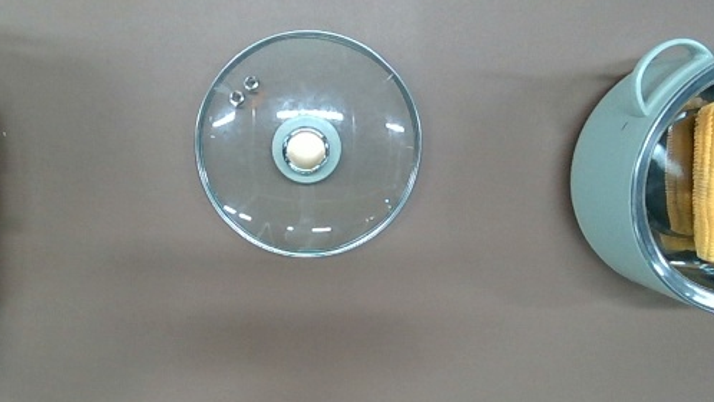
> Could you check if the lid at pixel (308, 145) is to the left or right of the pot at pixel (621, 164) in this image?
left
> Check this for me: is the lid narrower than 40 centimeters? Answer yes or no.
yes
